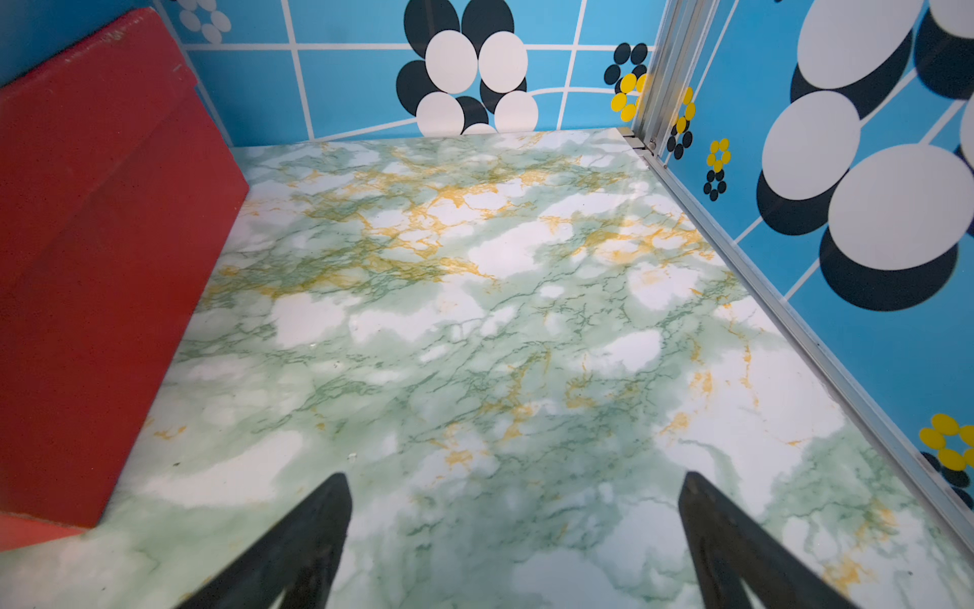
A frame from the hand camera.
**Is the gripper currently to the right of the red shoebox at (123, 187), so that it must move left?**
yep

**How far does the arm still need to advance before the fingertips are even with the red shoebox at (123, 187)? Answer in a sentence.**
The approach depth from the fingertips to the red shoebox at (123, 187) is about 11.0 centimeters.

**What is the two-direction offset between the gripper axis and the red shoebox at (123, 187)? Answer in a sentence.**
The in-plane displacement from the gripper axis to the red shoebox at (123, 187) amounts to 19.2 centimeters to the left and 5.8 centimeters up.

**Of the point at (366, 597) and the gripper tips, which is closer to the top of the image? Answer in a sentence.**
The gripper tips are nearer the top of the image than the point at (366, 597).

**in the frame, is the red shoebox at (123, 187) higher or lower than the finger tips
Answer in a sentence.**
In the frame, the red shoebox at (123, 187) appears higher than the finger tips.

